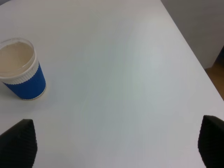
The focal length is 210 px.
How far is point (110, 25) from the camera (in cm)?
53.7
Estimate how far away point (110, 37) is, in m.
0.510
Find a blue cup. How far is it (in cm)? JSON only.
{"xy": [23, 75], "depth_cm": 33.7}
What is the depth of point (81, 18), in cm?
55.8
